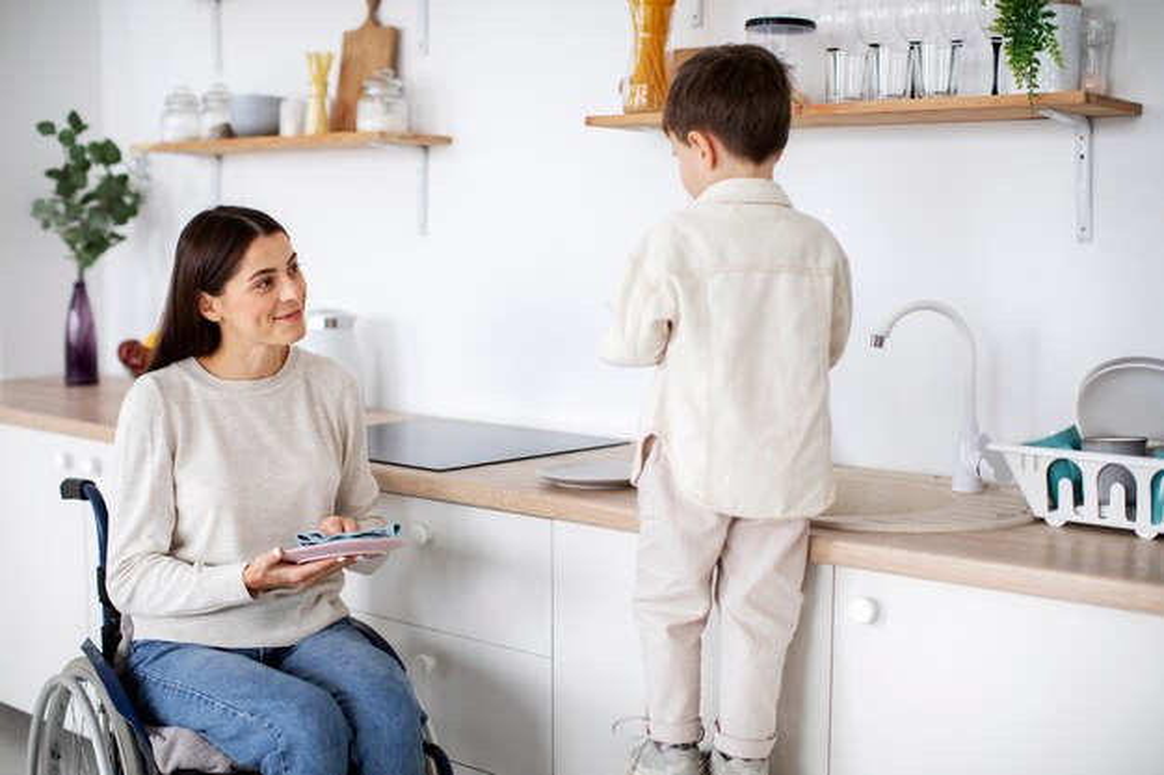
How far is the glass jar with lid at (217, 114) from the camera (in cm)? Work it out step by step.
Edge pixels: (216, 82), (215, 138)
Physical span ≈ 12.8 cm
Span in pixels = √((216 − 215)² + (138 − 82)²) = 56 px
Focal length ≈ 1460 px
Depth = focal length × physical span / span in pixels = 1460 × 12.8 / 56 = 333.7 cm
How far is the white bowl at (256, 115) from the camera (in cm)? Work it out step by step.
Edge pixels: (228, 115), (280, 115)
Physical span ≈ 11.5 cm
Span in pixels = 280 − 228 = 52 px
Depth = focal length × physical span / span in pixels = 1460 × 11.5 / 52 = 322.9 cm
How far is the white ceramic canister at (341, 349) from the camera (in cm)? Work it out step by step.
Edge pixels: (348, 311), (366, 404)
Physical span ≈ 20.1 cm
Span in pixels = √((366 − 348)² + (404 − 311)²) = 95 px
Depth = focal length × physical span / span in pixels = 1460 × 20.1 / 95 = 308.9 cm
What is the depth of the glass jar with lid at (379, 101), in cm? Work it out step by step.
Edge pixels: (383, 69), (383, 132)
Physical span ≈ 12.9 cm
Span in pixels = 132 − 69 = 63 px
Depth = focal length × physical span / span in pixels = 1460 × 12.9 / 63 = 299.0 cm
